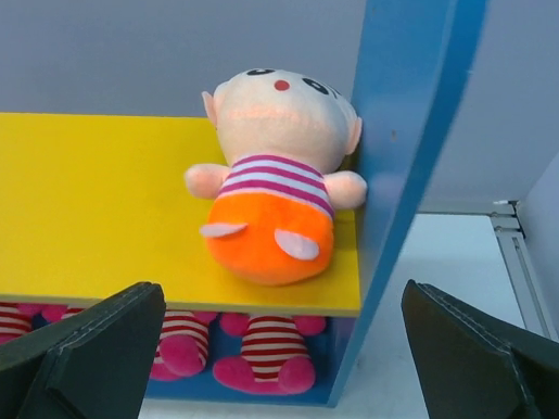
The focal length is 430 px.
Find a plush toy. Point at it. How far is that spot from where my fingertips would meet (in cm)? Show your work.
Where the fingertips would meet: at (274, 285), depth: about 14.9 cm
Plush toy: at (287, 129), depth: about 28.5 cm
Forward = object depth - fingertip depth = 28.5 - 14.9 = 13.6 cm
Right of the fingertips: about 0.6 cm
Down from the fingertips: about -8.7 cm
Total distance = sqrt(forward^2 + right^2 + down^2) = sqrt(13.6^2 + 0.6^2 + (-8.7)^2) = 16.2 cm
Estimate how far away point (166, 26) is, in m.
0.501
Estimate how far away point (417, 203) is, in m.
0.205
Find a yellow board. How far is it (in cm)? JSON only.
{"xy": [64, 208], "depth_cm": 35.1}
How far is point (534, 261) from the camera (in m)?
0.675
